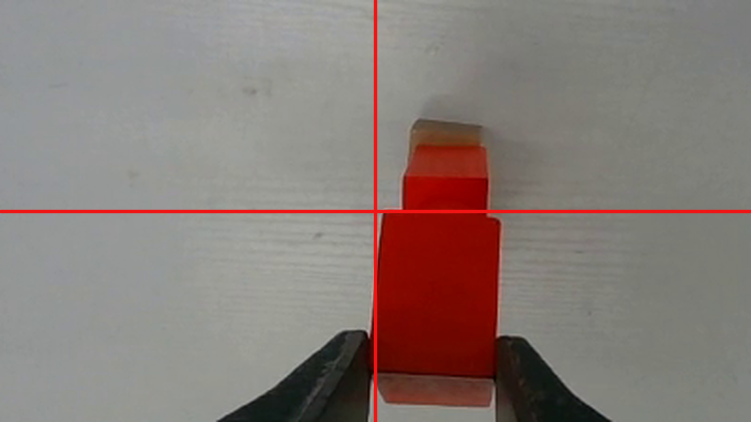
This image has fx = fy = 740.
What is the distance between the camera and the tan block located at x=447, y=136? 26.4 cm
